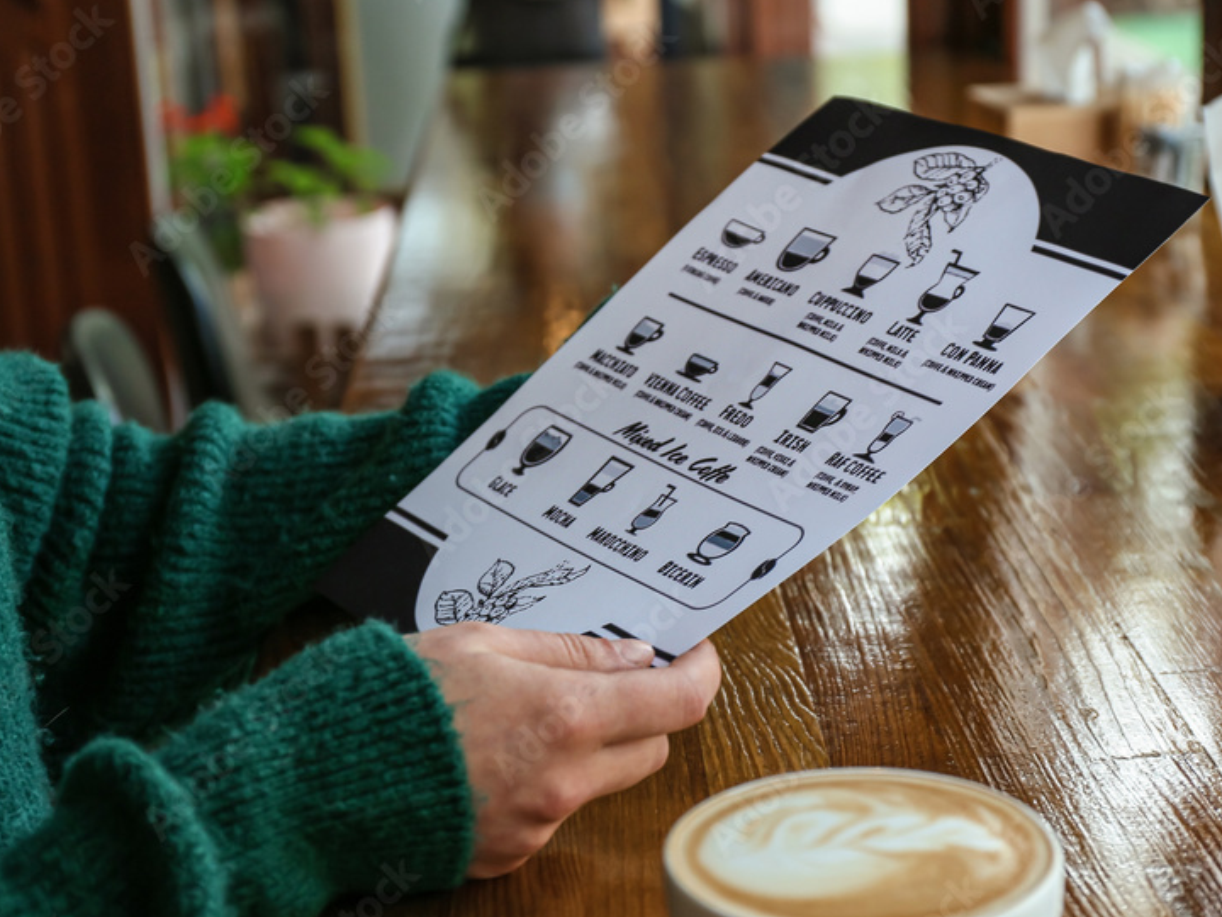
Give the true size of the menu card seen at x=761, y=384 along its longest axis. -> 11.4 inches
What's the straight distance from the cappuccino seen at x=859, y=851 over to the menu card seen at x=761, y=384? -> 9.3 inches
Depth-wise, which is further back, the menu card seen at x=761, y=384 or the cappuccino? -> The menu card
